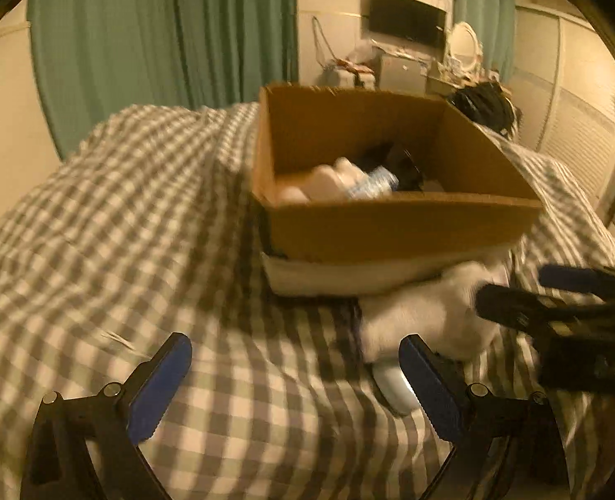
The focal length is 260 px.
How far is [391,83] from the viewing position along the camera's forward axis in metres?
1.54

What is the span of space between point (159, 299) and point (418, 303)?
0.16 m

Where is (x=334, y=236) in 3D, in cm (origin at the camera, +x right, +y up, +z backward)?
(1.4, 0.7, -12.8)

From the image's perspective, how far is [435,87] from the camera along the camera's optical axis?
165.9 cm

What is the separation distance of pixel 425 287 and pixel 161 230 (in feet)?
0.67

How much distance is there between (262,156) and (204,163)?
0.556 ft

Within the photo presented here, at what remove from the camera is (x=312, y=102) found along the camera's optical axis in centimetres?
24.0

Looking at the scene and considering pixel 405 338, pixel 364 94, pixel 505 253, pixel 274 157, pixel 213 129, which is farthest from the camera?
pixel 213 129

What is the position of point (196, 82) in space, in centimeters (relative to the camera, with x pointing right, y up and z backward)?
(-89.6, 140.5, -163.7)

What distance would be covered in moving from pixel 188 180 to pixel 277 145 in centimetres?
10.7

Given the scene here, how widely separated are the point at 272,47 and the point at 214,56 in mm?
483

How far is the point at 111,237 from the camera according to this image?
0.14m

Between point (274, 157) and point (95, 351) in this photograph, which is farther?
point (274, 157)

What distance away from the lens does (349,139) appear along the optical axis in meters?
0.28

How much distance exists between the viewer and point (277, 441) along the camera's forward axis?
0.09 metres

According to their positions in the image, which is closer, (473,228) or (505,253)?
(473,228)

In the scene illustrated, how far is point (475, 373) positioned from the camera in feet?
0.53

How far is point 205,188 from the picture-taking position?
244mm

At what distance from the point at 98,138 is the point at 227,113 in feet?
0.79

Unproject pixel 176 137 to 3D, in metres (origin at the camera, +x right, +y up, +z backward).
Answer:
(-0.155, 0.137, -0.256)

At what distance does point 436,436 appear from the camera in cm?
12.5

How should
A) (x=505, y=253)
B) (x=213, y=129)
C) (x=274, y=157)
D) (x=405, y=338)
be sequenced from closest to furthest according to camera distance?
(x=405, y=338), (x=505, y=253), (x=274, y=157), (x=213, y=129)

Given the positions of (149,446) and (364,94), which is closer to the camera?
(149,446)
